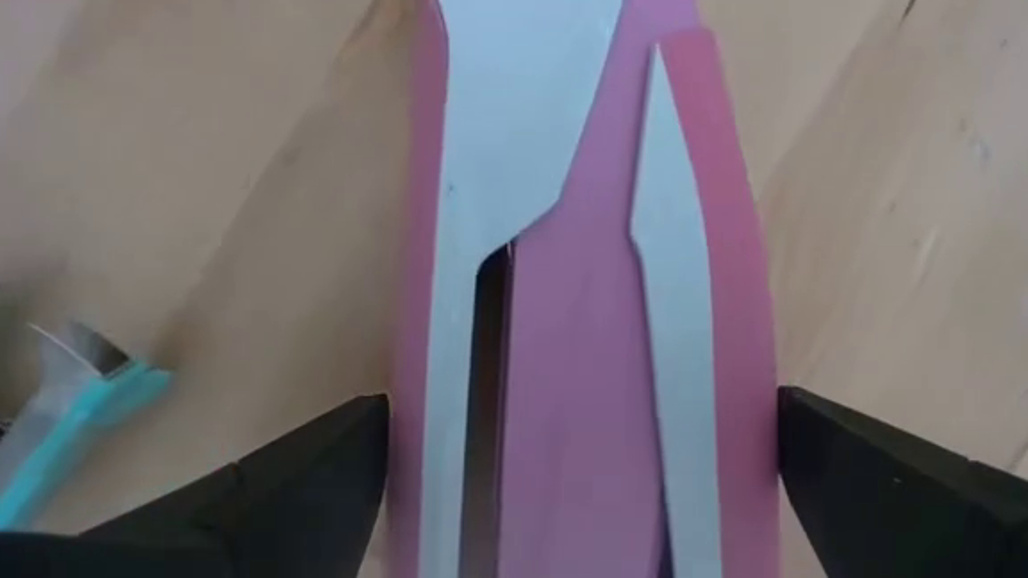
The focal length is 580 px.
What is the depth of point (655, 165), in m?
0.090
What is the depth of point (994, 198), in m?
0.135
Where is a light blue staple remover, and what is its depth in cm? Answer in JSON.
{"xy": [97, 388], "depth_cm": 9.8}
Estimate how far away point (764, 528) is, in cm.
10.1
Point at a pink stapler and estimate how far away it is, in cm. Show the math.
Pixel: (580, 168)
Edge pixels: (402, 310), (770, 310)
Size in pixels = 770 - 402 = 368 px
True size ≈ 6.1 cm
Distance from the camera = focal length × true size / size in pixels = 580 × 6.1 / 368 = 9.6 cm
